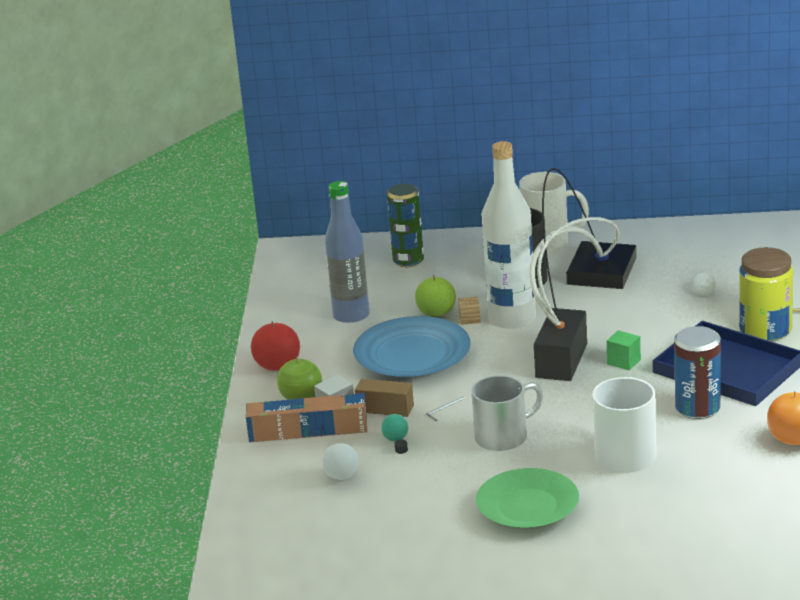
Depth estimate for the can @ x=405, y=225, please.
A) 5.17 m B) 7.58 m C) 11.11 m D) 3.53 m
D) 3.53 m
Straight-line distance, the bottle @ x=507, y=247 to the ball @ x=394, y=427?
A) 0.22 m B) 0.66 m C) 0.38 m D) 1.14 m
C) 0.38 m
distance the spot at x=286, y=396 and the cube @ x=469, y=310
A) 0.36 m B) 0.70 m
A) 0.36 m
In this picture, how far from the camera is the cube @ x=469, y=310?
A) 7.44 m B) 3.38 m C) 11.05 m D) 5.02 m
B) 3.38 m
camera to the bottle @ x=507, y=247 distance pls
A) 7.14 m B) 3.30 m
B) 3.30 m
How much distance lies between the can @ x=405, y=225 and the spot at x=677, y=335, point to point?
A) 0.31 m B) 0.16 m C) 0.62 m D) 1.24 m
C) 0.62 m
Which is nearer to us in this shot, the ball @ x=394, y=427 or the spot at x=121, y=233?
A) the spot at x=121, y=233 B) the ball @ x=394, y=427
B) the ball @ x=394, y=427
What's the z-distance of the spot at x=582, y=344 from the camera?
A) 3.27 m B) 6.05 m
A) 3.27 m
